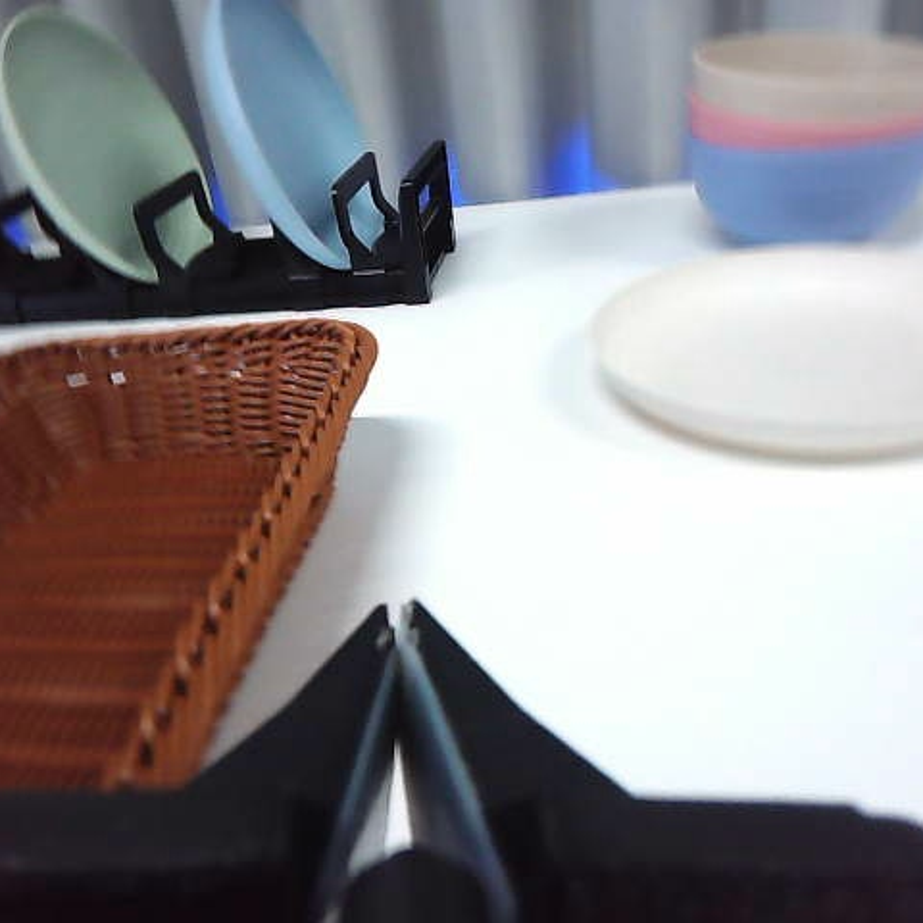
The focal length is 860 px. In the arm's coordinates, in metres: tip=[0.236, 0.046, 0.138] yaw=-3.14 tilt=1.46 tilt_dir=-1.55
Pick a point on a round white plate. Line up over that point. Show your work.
Round white plate: at (808, 347)
Spot straight below the gripper: below the picture
Offset right in the picture ≈ 0.188 m
Offset up in the picture ≈ 0.315 m
Picture right, in the arm's axes = (cos(yaw), sin(yaw)) = (cos(-3.14), sin(-3.14)) = (-1.000, -0.002)
Picture up, in the arm's axes = (-sin(yaw), cos(yaw)) = (0.002, -1.000)
Move = offset right × picture right + offset up × picture up = 0.188 × (-1.000, -0.002) + 0.315 × (0.002, -1.000) = (-0.187, -0.315) m
Target = tip + move = (0.236, 0.046) + (-0.187, -0.315) = (0.049, -0.269) m
Distance to move = √((-0.187)² + (-0.315)²) = 0.366 m
Lined up to begin with (within 0.02 m)? 0.366 ≥ 0.02, so no
